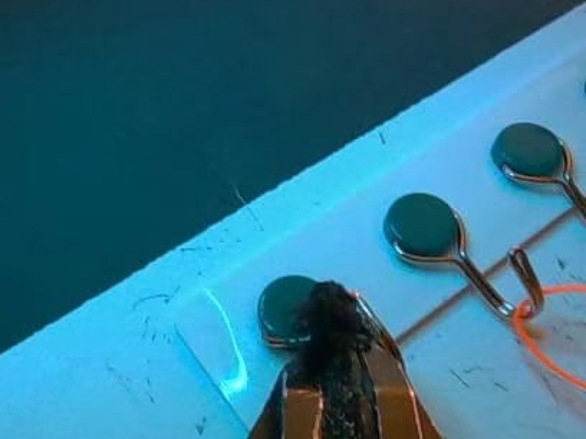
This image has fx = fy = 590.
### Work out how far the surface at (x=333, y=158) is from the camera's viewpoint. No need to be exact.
7 in

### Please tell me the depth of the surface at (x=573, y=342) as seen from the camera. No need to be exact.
6 in

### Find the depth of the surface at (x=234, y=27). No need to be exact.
8 in

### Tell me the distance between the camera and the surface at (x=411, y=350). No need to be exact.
6 in

